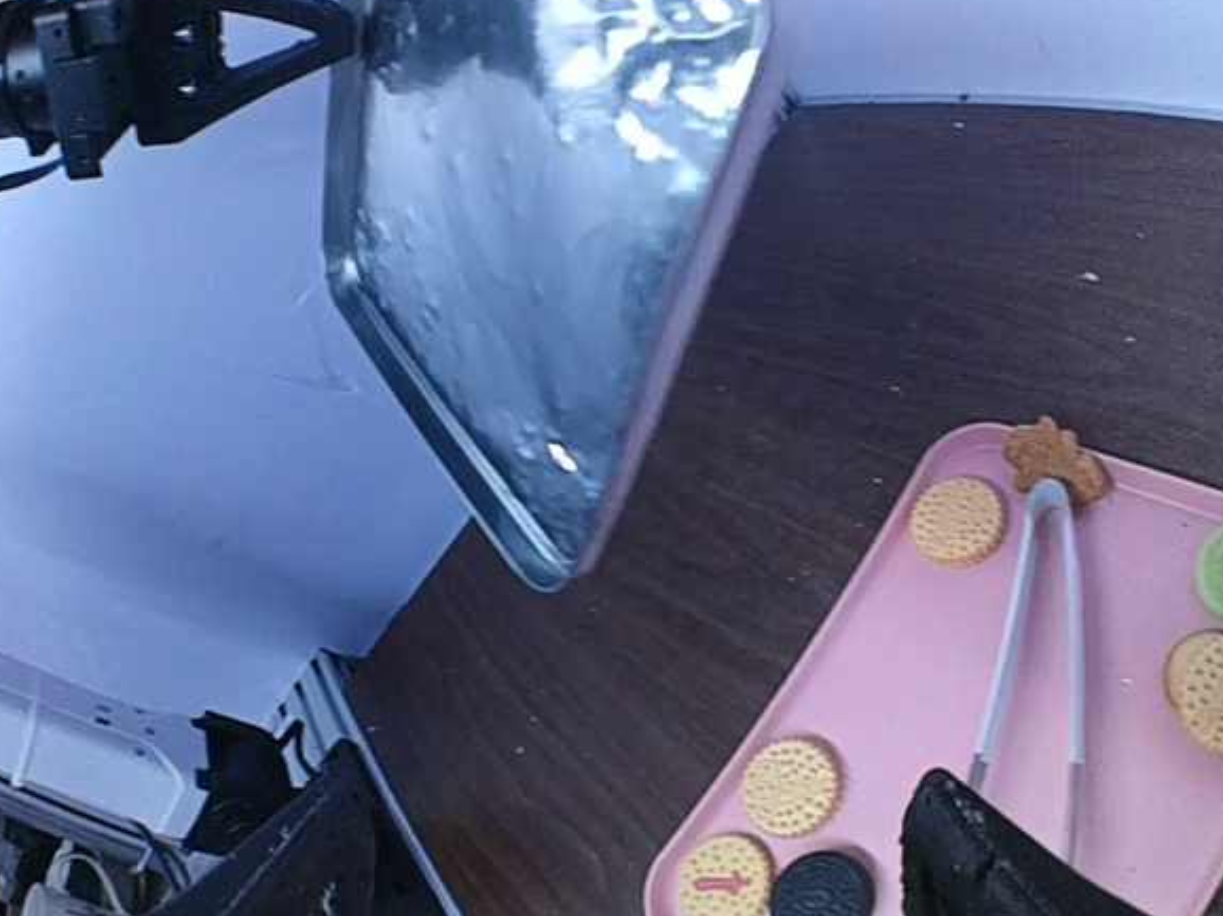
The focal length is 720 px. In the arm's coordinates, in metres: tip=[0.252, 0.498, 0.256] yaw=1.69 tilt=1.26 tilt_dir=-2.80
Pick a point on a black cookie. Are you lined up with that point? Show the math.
Black cookie: pixel (826, 891)
Spot straight below the gripper: (957, 898)
Offset right in the picture ≈ -0.054 m
Offset up in the picture ≈ 0.014 m
Picture right, in the arm's axes = (cos(yaw), sin(yaw)) = (cos(1.69), sin(1.69)) = (-0.119, 0.993)
Picture up, in the arm's axes = (-sin(yaw), cos(yaw)) = (-0.993, -0.119)
Move = offset right × picture right + offset up × picture up = -0.054 × (-0.119, 0.993) + 0.014 × (-0.993, -0.119) = (-0.007, -0.055) m
Goal = tip + move = (0.252, 0.498) + (-0.007, -0.055) = (0.245, 0.443) m
Length of the move = √((-0.007)² + (-0.055)²) = 0.055 m
Lined up (within 0.02 m)? 0.055 ≥ 0.02, so no
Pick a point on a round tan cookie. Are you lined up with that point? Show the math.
Round tan cookie: pixel (792, 779)
Spot straight below the gripper: (957, 898)
Offset right in the picture ≈ -0.063 m
Offset up in the picture ≈ 0.070 m
Picture right, in the arm's axes = (cos(yaw), sin(yaw)) = (cos(1.69), sin(1.69)) = (-0.119, 0.993)
Picture up, in the arm's axes = (-sin(yaw), cos(yaw)) = (-0.993, -0.119)
Move = offset right × picture right + offset up × picture up = -0.063 × (-0.119, 0.993) + 0.070 × (-0.993, -0.119) = (-0.062, -0.071) m
Goal = tip + move = (0.252, 0.498) + (-0.062, -0.071) = (0.190, 0.427) m
Length of the move = √((-0.062)² + (-0.071)²) = 0.094 m
Lined up (within 0.02 m)? 0.094 ≥ 0.02, so no
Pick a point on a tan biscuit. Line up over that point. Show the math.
Tan biscuit: pixel (957, 515)
Spot straight below the gripper: (957, 898)
Offset right in the picture ≈ 0.044 m
Offset up in the picture ≈ 0.173 m
Picture right, in the arm's axes = (cos(yaw), sin(yaw)) = (cos(1.69), sin(1.69)) = (-0.119, 0.993)
Picture up, in the arm's axes = (-sin(yaw), cos(yaw)) = (-0.993, -0.119)
Move = offset right × picture right + offset up × picture up = 0.044 × (-0.119, 0.993) + 0.173 × (-0.993, -0.119) = (-0.177, 0.023) m
Goal = tip + move = (0.252, 0.498) + (-0.177, 0.023) = (0.075, 0.521) m
Length of the move = √((-0.177)² + 0.023²) = 0.178 m
Lined up already (within 0.02 m)? 0.178 ≥ 0.02, so no
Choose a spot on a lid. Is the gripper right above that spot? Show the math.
Lid: pixel (553, 113)
Spot straight below the gripper: (957, 898)
Offset right in the picture ≈ 0.009 m (as if seen from straight overhead; perspective puts the point's pixel left of the landing spot)
Offset up in the picture ≈ 0.148 m
Picture right, in the arm's axes = (cos(yaw), sin(yaw)) = (cos(1.69), sin(1.69)) = (-0.119, 0.993)
Picture up, in the arm's axes = (-sin(yaw), cos(yaw)) = (-0.993, -0.119)
Move = offset right × picture right + offset up × picture up = 0.009 × (-0.119, 0.993) + 0.148 × (-0.993, -0.119) = (-0.148, -0.009) m
Goal = tip + move = (0.252, 0.498) + (-0.148, -0.009) = (0.104, 0.489) m
Length of the move = √((-0.148)² + (-0.009)²) = 0.148 m
Lined up (within 0.02 m)? 0.148 ≥ 0.02, so no
